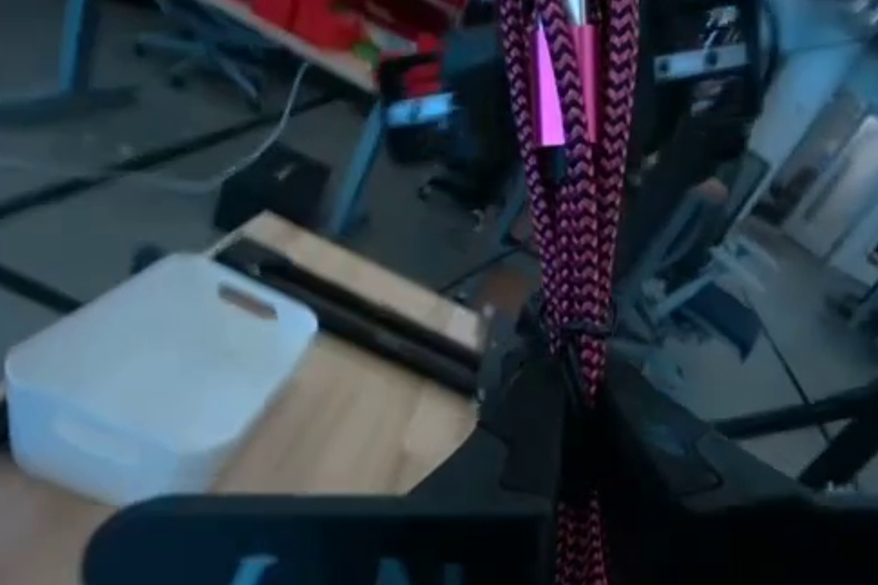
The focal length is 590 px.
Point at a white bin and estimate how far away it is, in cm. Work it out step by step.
Pixel: (145, 383)
Edges: (65, 486), (218, 264)
Apparent size = √((218 - 65)² + (486 - 264)²) = 270 px
Actual size ≈ 21.0 cm
Depth = focal length · actual size / apparent size = 590 · 21.0 / 270 = 45.9 cm
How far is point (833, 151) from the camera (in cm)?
486.9
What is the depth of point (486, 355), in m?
0.732
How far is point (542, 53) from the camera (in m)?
0.095
